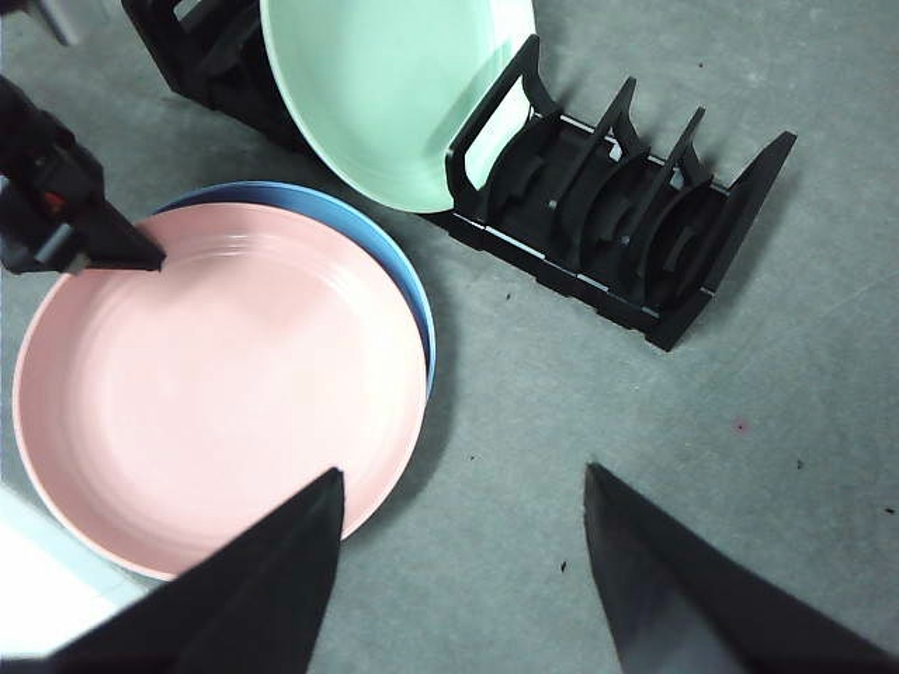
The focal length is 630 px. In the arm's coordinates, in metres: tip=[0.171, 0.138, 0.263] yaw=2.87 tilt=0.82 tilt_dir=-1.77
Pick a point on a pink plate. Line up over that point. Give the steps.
Pink plate: pixel (188, 393)
Spot straight below the gripper: (491, 584)
Error right in the image ≈ -0.175 m
Error up in the image ≈ 0.101 m
Image right, in the arm's axes = (cos(yaw), sin(yaw)) = (cos(2.87), sin(2.87)) = (-0.963, 0.268)
Image up, in the arm's axes = (-sin(yaw), cos(yaw)) = (-0.268, -0.963)
Move = error right × image right + error up × image up = -0.175 × (-0.963, 0.268) + 0.101 × (-0.268, -0.963) = (0.141, -0.144) m
Target = tip + move = (0.171, 0.138) + (0.141, -0.144) = (0.312, -0.006) m
Length of the move = √(0.141² + (-0.144)²) = 0.202 m
Already lined up (within 0.02 m)? 0.202 ≥ 0.02, so no
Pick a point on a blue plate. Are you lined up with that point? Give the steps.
Blue plate: pixel (306, 202)
Spot straight below the gripper: (491, 584)
Error right in the image ≈ -0.112 m
Error up in the image ≈ 0.217 m
Image right, in the arm's axes = (cos(yaw), sin(yaw)) = (cos(2.87), sin(2.87)) = (-0.963, 0.268)
Image up, in the arm's axes = (-sin(yaw), cos(yaw)) = (-0.268, -0.963)
Move = error right × image right + error up × image up = -0.112 × (-0.963, 0.268) + 0.217 × (-0.268, -0.963) = (0.050, -0.239) m
Target = tip + move = (0.171, 0.138) + (0.050, -0.239) = (0.221, -0.101) m
Length of the move = √(0.050² + (-0.239)²) = 0.244 m
Lined up (within 0.02 m)? 0.244 ≥ 0.02, so no
